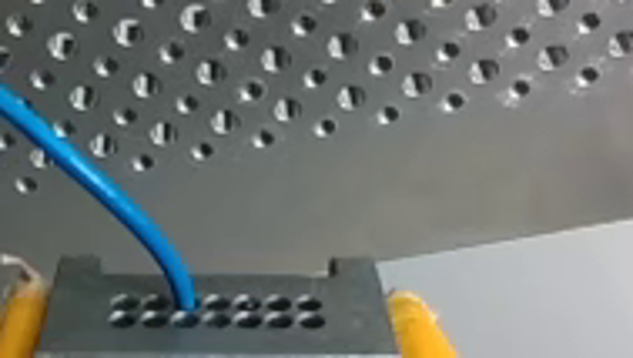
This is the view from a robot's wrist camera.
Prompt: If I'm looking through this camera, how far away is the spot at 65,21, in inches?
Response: ~11.2 in

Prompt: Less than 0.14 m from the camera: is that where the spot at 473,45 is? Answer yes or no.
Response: no

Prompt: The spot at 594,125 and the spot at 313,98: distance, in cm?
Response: ~9.1 cm

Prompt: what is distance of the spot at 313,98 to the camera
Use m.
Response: ~0.313 m

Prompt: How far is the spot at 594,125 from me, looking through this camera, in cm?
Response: ~33.2 cm

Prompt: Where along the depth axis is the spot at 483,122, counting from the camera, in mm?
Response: ~327 mm

